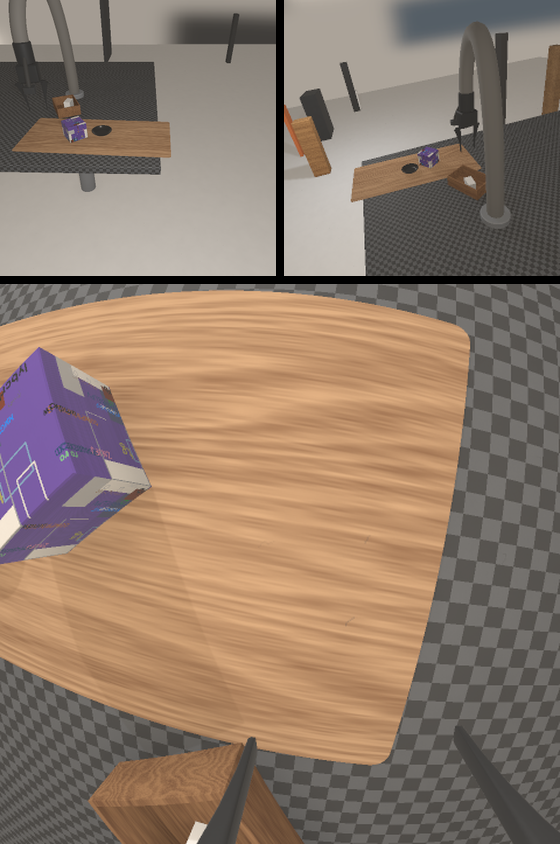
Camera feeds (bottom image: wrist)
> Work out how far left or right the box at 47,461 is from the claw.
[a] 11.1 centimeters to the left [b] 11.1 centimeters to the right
a
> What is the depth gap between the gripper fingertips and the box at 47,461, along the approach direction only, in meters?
0.011 meters
